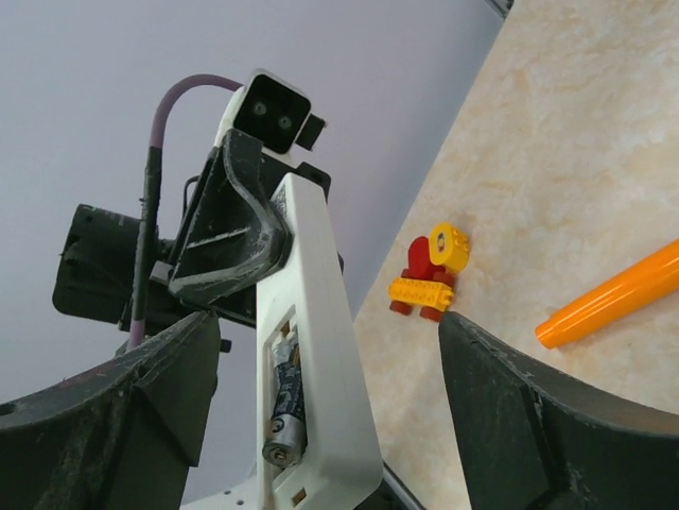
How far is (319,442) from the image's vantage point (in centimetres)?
11.1

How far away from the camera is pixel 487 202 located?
1.980ft

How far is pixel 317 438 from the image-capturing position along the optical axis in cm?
11.2

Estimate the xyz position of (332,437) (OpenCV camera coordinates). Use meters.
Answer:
(-0.002, 0.045, 0.113)

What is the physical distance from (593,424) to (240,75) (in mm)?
666

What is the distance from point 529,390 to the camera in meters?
0.085

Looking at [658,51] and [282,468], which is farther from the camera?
[658,51]

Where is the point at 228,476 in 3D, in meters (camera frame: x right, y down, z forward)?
(-0.186, 0.371, 0.762)

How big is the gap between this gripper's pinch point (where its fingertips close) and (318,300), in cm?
0.7

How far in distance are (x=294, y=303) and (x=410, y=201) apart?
26.58 inches

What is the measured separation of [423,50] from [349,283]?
40.7 centimetres

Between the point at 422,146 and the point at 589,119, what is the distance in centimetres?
30.8

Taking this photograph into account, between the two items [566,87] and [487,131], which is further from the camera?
[487,131]

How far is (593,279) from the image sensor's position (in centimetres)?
44.2

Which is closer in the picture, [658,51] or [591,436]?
[591,436]

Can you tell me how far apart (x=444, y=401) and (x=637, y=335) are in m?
0.216

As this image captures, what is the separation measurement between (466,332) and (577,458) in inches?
2.27

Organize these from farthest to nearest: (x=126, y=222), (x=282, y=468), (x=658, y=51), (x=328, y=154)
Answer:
1. (x=328, y=154)
2. (x=658, y=51)
3. (x=126, y=222)
4. (x=282, y=468)

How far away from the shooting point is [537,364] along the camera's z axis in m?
0.100

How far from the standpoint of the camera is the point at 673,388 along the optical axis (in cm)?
35.2

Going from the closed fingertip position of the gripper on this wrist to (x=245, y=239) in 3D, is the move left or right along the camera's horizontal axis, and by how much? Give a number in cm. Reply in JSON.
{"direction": "left", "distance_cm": 3.7}

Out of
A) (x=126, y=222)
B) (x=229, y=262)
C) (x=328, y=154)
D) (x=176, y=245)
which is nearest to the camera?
(x=229, y=262)

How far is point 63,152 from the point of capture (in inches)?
22.44

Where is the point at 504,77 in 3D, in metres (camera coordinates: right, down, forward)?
(0.246, -0.265, 0.683)

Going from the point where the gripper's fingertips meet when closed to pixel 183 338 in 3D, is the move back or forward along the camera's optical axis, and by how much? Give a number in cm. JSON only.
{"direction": "back", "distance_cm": 3.3}

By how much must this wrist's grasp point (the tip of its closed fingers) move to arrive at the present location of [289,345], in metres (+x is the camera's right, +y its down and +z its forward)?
(-0.012, 0.008, 0.000)

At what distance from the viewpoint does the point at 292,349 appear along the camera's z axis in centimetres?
14.5
